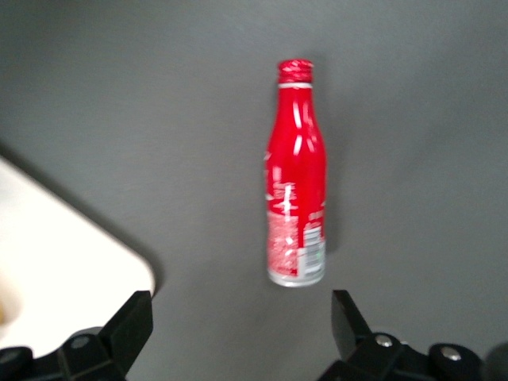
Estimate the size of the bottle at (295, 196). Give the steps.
True size ~ 17.8 cm
Opposite edges: (295, 59), (295, 286)
Size in the image = 286 - 59 = 227 px
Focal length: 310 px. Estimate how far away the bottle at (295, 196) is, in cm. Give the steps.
Depth = focal length * true size / size in the image = 310 * 17.8 / 227 = 24.3 cm
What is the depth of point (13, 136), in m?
0.284
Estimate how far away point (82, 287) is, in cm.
31.3
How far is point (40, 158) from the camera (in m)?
0.288
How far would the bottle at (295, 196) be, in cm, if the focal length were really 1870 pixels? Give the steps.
Depth = focal length * true size / size in the image = 1870 * 17.8 / 227 = 146.6 cm
